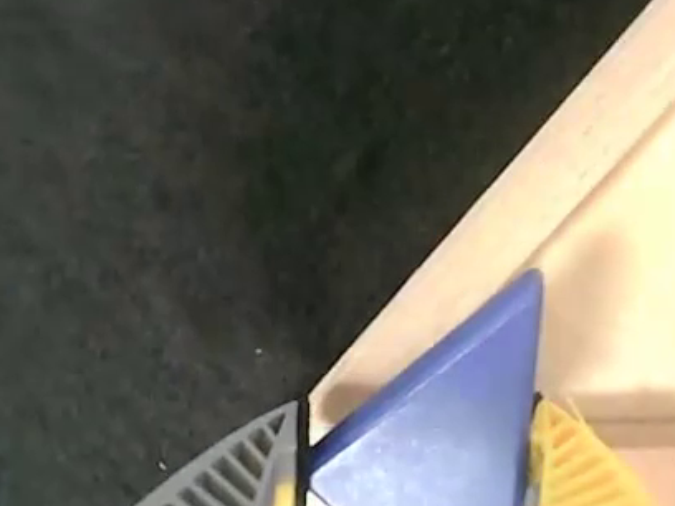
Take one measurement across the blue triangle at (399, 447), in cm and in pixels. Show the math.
True size ≈ 3.2 cm
Opposite edges: (324, 438), (526, 464)
Size in pixels = √((526 − 324)² + (464 − 438)²) = 204 px
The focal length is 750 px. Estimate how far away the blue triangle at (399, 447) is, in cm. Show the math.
Distance from the camera = focal length × true size ÷ size in pixels = 750 × 3.2 ÷ 204 = 11.8 cm
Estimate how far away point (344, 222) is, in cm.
12.0
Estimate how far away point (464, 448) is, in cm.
11.4
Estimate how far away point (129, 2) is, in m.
0.111
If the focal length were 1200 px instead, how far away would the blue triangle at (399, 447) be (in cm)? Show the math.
Distance from the camera = focal length × true size ÷ size in pixels = 1200 × 3.2 ÷ 204 = 18.8 cm
